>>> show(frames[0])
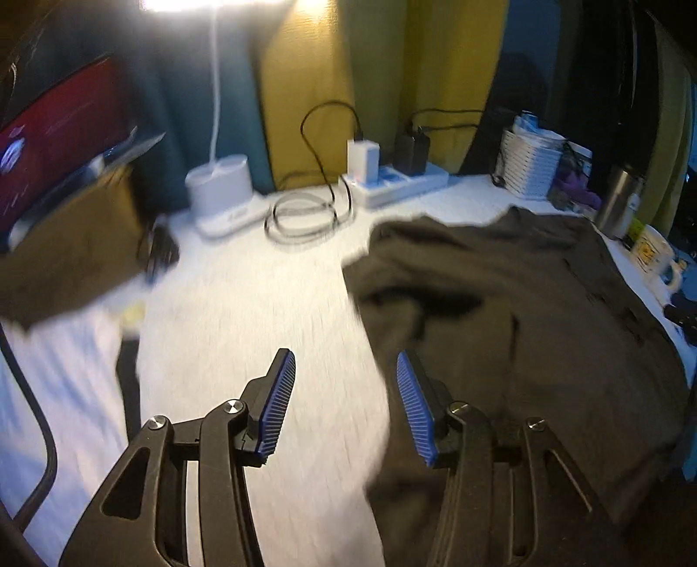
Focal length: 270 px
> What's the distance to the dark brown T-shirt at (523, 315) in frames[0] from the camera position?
22.3 centimeters.
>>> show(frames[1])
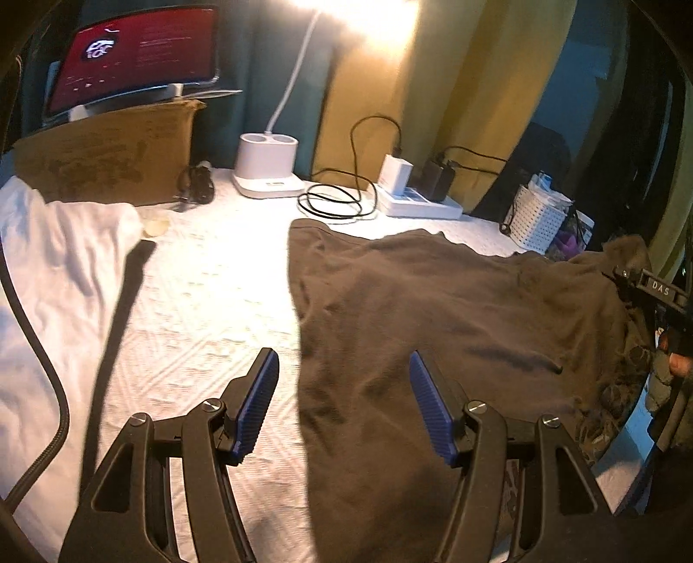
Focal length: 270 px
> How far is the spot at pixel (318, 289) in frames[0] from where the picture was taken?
25.5 centimeters.
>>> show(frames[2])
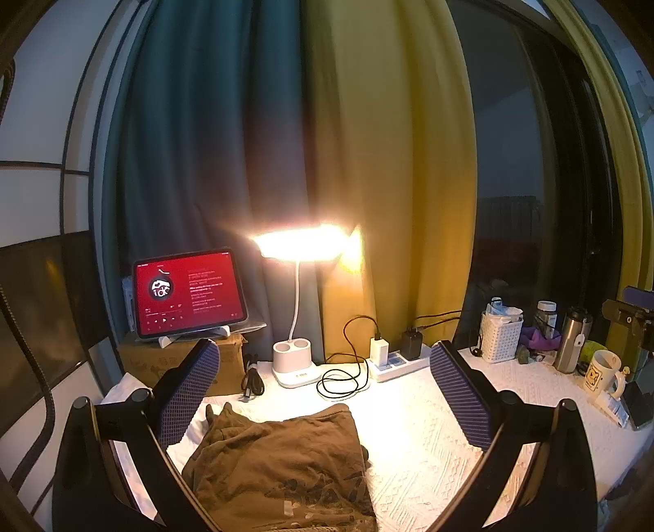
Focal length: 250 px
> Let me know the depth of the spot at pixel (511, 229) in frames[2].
70.5 centimeters.
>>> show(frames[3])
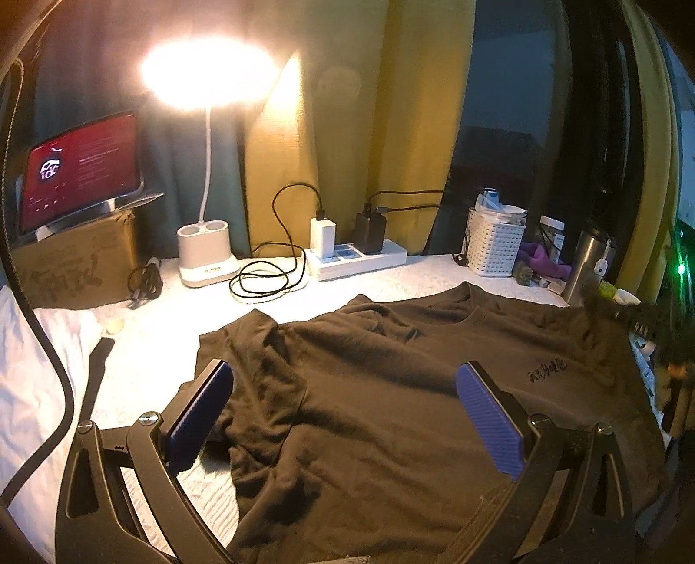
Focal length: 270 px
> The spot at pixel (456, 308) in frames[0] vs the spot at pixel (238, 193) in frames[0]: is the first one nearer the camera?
Yes.
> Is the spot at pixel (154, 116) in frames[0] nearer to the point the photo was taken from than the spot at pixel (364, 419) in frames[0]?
No.
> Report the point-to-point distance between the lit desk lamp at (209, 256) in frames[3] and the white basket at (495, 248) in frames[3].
50.9 centimeters.
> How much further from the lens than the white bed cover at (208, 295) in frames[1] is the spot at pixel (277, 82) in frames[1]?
9.5 centimeters.
